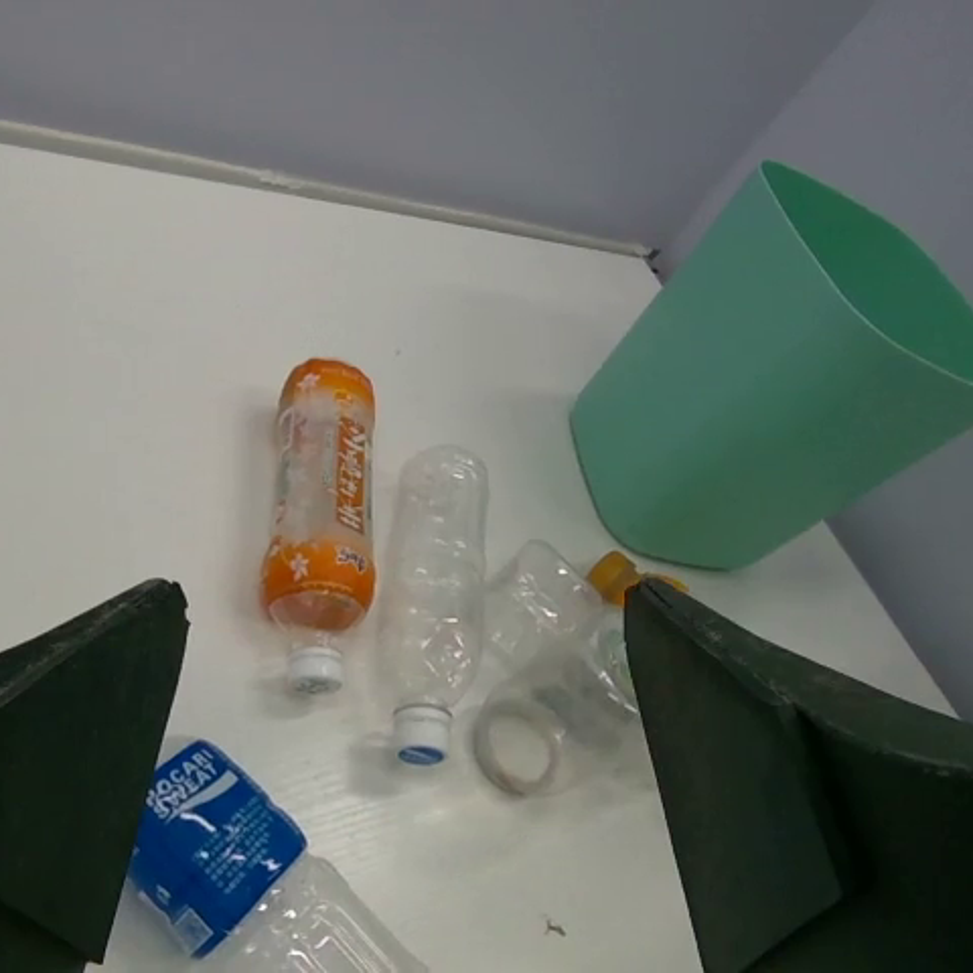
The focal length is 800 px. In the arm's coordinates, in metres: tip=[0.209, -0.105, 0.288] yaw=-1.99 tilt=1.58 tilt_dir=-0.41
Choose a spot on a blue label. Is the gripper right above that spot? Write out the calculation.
Blue label: pixel (215, 842)
Going straight down, the gripper lands at: (154, 882)
Error right in the picture ≈ 0.019 m
Error up in the picture ≈ 0.015 m
Picture right, in the arm's axes = (cos(yaw), sin(yaw)) = (cos(-1.99), sin(-1.99)) = (-0.407, -0.913)
Picture up, in the arm's axes = (-sin(yaw), cos(yaw)) = (0.913, -0.407)
Move = error right × picture right + error up × picture up = 0.019 × (-0.407, -0.913) + 0.015 × (0.913, -0.407) = (0.006, -0.023) m
Goal = tip + move = (0.209, -0.105) + (0.006, -0.023) = (0.215, -0.128) m
Length of the move = √(0.006² + (-0.023)²) = 0.024 m
Lined up (within 0.02 m)? 0.024 ≥ 0.02, so no
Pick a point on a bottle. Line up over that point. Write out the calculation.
Bottle: pixel (319, 566)
Going straight down, the gripper lands at: (154, 882)
Error right in the picture ≈ 0.051 m
Error up in the picture ≈ 0.167 m
Picture right, in the arm's axes = (cos(yaw), sin(yaw)) = (cos(-1.99), sin(-1.99)) = (-0.407, -0.913)
Picture up, in the arm's axes = (-sin(yaw), cos(yaw)) = (0.913, -0.407)
Move = error right × picture right + error up × picture up = 0.051 × (-0.407, -0.913) + 0.167 × (0.913, -0.407) = (0.132, -0.115) m
Goal = tip + move = (0.209, -0.105) + (0.132, -0.115) = (0.341, -0.220) m
Length of the move = √(0.132² + (-0.115)²) = 0.175 m
Lined up before moving (within 0.02 m)? 0.175 ≥ 0.02, so no
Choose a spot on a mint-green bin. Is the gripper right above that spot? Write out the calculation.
Mint-green bin: pixel (809, 355)
Going straight down, the gripper lands at: (154, 882)
Error right in the picture ≈ 0.306 m
Error up in the picture ≈ 0.307 m
Picture right, in the arm's axes = (cos(yaw), sin(yaw)) = (cos(-1.99), sin(-1.99)) = (-0.407, -0.913)
Picture up, in the arm's axes = (-sin(yaw), cos(yaw)) = (0.913, -0.407)
Move = error right × picture right + error up × picture up = 0.306 × (-0.407, -0.913) + 0.307 × (0.913, -0.407) = (0.156, -0.404) m
Goal = tip + move = (0.209, -0.105) + (0.156, -0.404) = (0.365, -0.509) m
Length of the move = √(0.156² + (-0.404)²) = 0.433 m
Lined up (within 0.02 m)? 0.433 ≥ 0.02, so no
